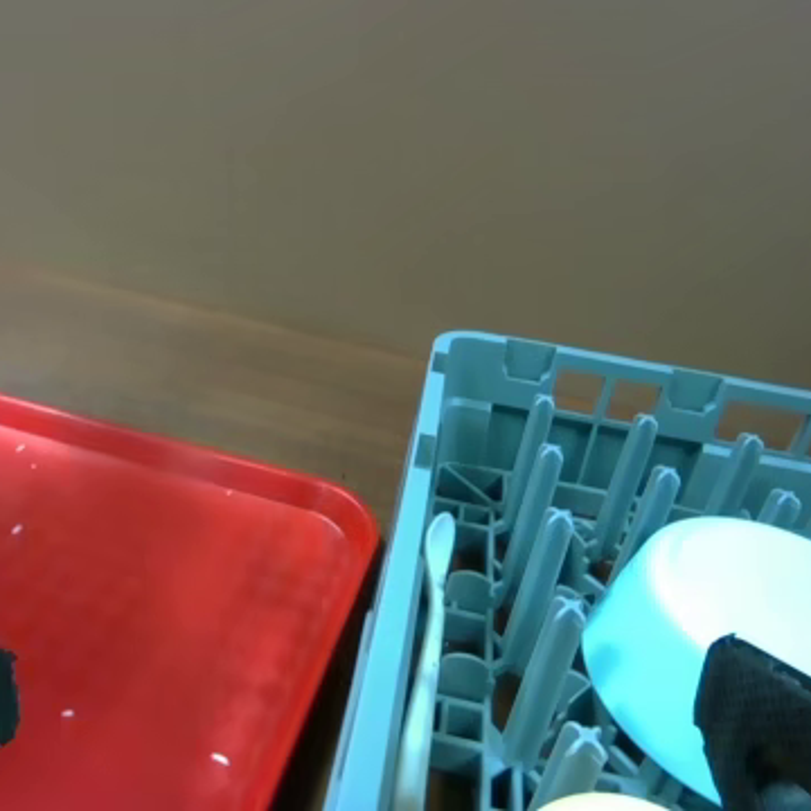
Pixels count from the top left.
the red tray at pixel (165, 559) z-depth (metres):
0.367
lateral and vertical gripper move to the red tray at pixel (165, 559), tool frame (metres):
0.095 to the left; 0.153 down
